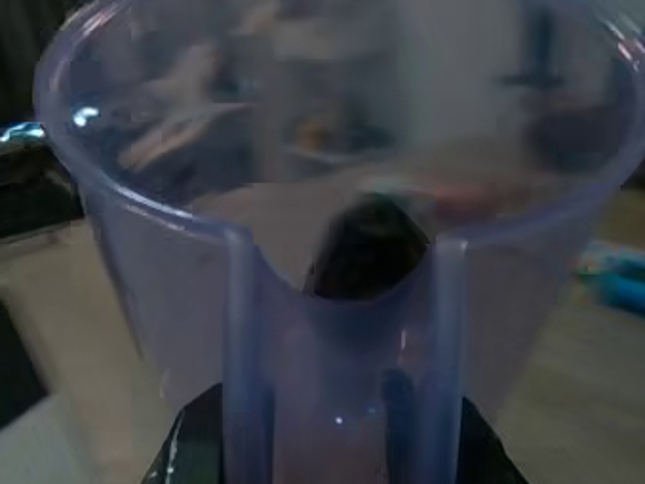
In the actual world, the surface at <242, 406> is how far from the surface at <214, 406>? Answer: 0.7 cm.
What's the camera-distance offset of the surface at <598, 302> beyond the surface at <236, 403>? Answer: 48.5 cm.
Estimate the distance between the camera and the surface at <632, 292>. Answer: 54.2 cm.
